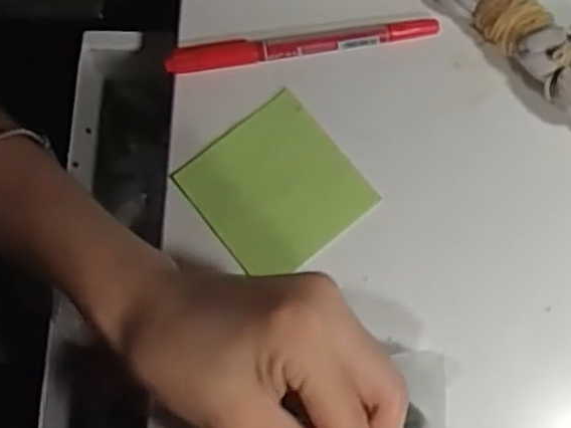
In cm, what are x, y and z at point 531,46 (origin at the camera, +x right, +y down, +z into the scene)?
(11.8, -8.0, 35.3)

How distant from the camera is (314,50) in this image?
1.273 feet

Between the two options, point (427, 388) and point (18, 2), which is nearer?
point (427, 388)

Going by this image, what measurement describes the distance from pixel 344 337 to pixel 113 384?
0.253 metres

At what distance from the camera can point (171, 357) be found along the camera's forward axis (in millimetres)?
256

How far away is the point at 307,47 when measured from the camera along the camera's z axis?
38.7 centimetres

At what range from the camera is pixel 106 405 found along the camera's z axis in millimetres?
469

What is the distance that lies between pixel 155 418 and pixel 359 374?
0.132 metres

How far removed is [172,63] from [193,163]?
54mm

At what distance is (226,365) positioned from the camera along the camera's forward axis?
0.251 meters

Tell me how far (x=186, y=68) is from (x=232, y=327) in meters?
0.182

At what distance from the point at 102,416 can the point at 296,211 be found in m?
0.201

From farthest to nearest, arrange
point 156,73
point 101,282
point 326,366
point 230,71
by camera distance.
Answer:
1. point 156,73
2. point 230,71
3. point 101,282
4. point 326,366

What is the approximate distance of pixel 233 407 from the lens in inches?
10.03

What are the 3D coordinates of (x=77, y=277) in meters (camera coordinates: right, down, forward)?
(-0.077, 0.024, 0.277)

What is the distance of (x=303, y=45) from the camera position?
38.6 cm

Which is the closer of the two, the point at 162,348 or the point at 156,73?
the point at 162,348

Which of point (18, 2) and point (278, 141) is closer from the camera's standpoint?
point (278, 141)

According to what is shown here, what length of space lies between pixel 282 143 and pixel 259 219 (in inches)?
1.64

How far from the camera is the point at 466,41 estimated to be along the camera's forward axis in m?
0.387

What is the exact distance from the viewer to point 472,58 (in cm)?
38.6

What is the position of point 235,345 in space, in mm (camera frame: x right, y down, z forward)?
(-17, 44, 248)

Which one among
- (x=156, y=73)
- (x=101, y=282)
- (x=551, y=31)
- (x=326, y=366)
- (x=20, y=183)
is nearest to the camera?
(x=326, y=366)
